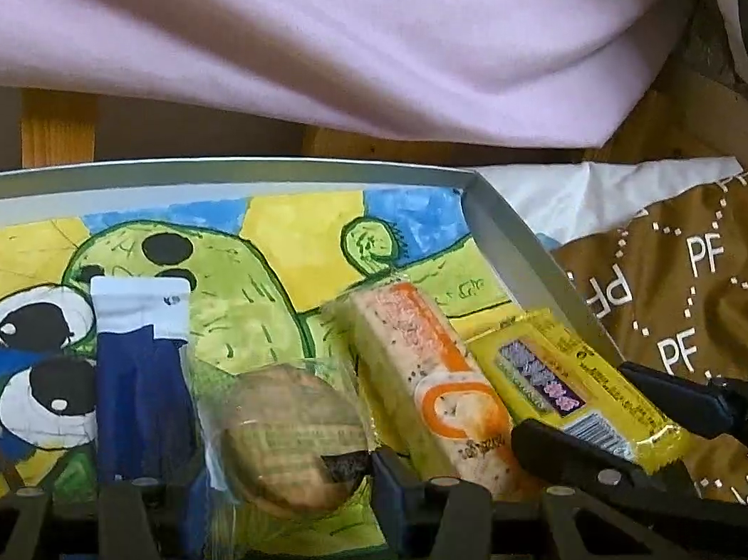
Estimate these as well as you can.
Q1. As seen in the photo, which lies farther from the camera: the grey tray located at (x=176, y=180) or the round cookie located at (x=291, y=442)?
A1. the grey tray

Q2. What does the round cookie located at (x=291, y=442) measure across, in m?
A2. about 0.041 m

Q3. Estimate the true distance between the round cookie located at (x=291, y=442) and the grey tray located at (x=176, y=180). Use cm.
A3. about 17.6 cm

